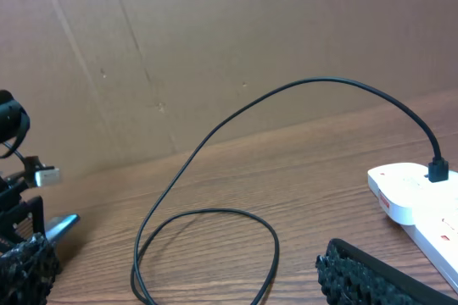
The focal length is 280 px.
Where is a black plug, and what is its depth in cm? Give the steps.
Location: (438, 166)
Edge pixels: (438, 159), (438, 181)
Apparent size = 181 - 159 = 22 px
Physical size ~ 2.2 cm
Distance from the camera = focal length * physical size / apparent size = 280 * 2.2 / 22 = 28.0 cm
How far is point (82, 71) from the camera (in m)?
0.619
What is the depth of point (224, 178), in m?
0.496
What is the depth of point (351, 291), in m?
0.081
